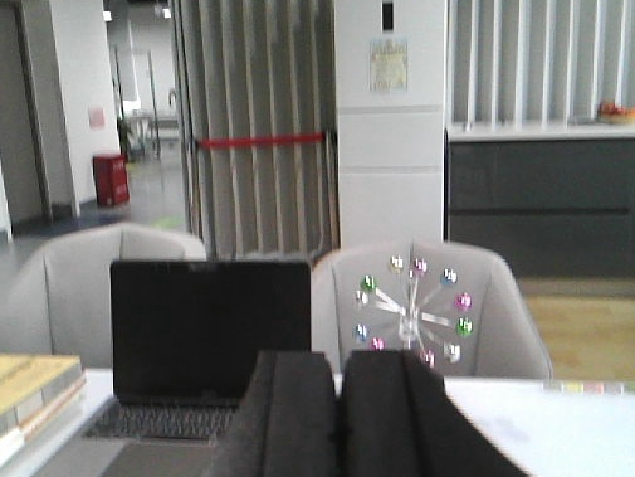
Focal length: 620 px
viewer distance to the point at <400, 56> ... 327 cm
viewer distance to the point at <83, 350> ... 133 cm
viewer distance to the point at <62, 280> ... 133 cm
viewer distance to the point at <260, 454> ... 9 cm
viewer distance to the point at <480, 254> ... 113 cm
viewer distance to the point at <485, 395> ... 90 cm
